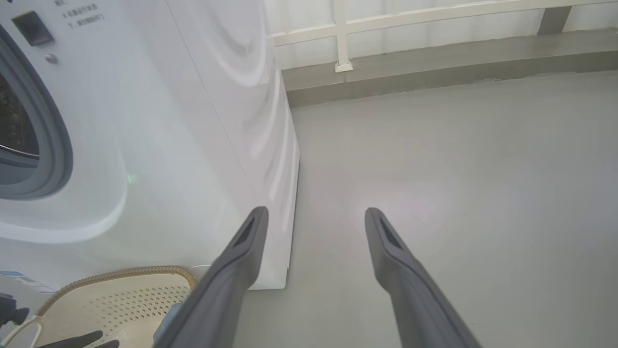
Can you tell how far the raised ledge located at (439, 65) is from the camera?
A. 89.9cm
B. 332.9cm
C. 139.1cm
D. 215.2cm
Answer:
A
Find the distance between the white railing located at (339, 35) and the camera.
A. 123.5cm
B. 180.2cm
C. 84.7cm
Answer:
C
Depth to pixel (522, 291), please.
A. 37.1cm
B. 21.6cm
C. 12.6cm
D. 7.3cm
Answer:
A
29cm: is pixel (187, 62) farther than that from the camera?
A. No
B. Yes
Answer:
A
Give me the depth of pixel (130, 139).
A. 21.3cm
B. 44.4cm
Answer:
A
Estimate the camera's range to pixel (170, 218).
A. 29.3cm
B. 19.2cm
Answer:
A
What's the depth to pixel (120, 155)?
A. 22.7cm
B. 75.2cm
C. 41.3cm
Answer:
A
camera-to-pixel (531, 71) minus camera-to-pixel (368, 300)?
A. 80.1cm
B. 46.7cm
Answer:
B
